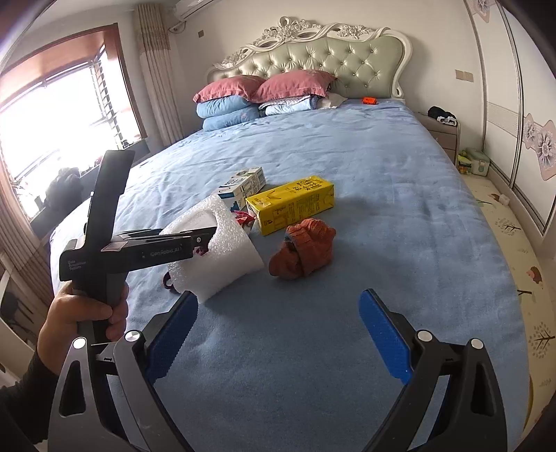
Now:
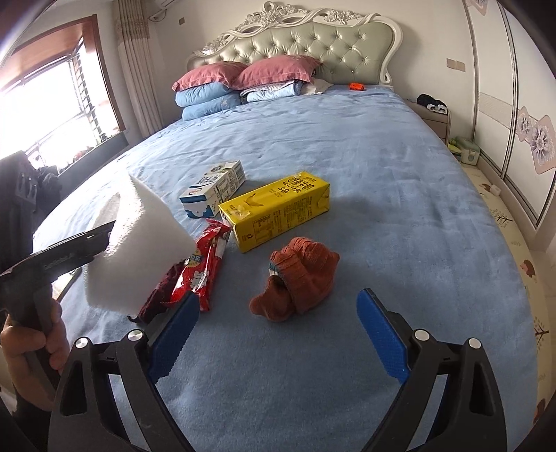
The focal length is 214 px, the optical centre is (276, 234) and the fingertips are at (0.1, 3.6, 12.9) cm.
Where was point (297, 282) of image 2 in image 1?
[304, 245]
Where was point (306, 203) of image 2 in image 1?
[315, 199]
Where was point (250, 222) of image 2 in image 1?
[270, 210]
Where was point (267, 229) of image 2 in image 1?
[283, 217]
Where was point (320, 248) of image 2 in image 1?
[321, 224]
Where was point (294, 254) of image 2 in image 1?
[302, 227]
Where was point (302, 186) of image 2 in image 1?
[311, 186]
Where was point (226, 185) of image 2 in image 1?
[250, 186]
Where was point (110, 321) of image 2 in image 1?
[145, 290]
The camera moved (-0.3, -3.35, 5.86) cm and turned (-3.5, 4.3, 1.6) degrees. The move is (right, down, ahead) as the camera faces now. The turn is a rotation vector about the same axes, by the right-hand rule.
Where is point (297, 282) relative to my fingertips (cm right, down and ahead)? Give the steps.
Same point in image 1: (304, 245)
Lens distortion: small
With the camera's turn undone = (304, 245) rotated by (3.5, -4.3, -1.6) degrees = (288, 231)
Parallax in y = 231 − 282 = -51 px
Pixels from centre = 231 − 234 = -3 px
Depth = (focal length × move down − pixels from centre × move ahead) / parallax = (214 × (-3.35) − (-3) × 5.86) / (-51) = (-716.9 − (-17.58)) / (-51) = -699.32 / (-51) = 13.7 cm
Right of the camera = (x − centre x) × depth / focal length = (297 − 276) × 13.7 / 214 = 1.3 cm
Down from the camera = (y − centre y) × depth / focal length = (282 − 234) × 13.7 / 214 = 3.1 cm
Offset = (right, down, depth) − fingertips = (1.3, 3.1, 13.7) − (0.1, 3.6, 12.9) = (1.2, -0.5, 0.8) cm
Would closing now pinch that exact spot? maybe
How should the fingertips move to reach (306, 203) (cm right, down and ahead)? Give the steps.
Same point in image 1: (315, 199)
Lens distortion: small
With the camera's turn undone = (315, 199) rotated by (3.5, -4.3, -1.6) degrees = (298, 185)
Parallax in y = 185 − 203 = -18 px
Pixels from centre = 185 − 234 = -49 px
Depth = (focal length × move down − pixels from centre × move ahead) / parallax = (214 × (-3.35) − (-49) × 5.86) / (-18) = (-716.9 − (-287.14)) / (-18) = -429.76 / (-18) = 23.9 cm
Right of the camera = (x − centre x) × depth / focal length = (306 − 276) × 23.9 / 214 = 3.4 cm
Down from the camera = (y − centre y) × depth / focal length = (203 − 234) × 23.9 / 214 = -3.5 cm
Offset = (right, down, depth) − fingertips = (3.4, -3.5, 23.9) − (0.1, 3.6, 12.9) = (3.3, -7.1, 11.0) cm
Would closing now pinch that exact spot? no
